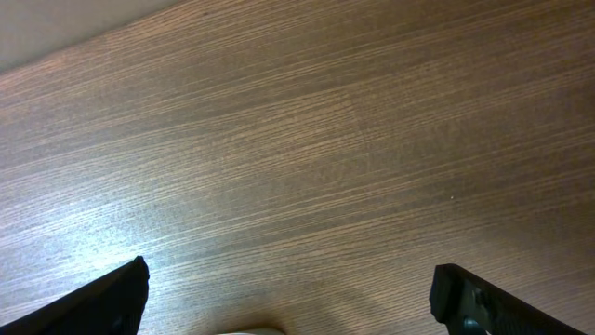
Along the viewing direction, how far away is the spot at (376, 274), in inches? Roughly 9.7 in.
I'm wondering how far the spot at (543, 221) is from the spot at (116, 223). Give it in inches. roughly 14.4 in
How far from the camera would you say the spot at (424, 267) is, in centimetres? It's roughly 24.3 cm from the lens.
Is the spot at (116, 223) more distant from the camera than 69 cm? nope
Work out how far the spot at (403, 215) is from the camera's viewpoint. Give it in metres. The spot at (403, 215) sits about 0.250 m away.
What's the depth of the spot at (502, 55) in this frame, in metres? I'd say 0.255 m.
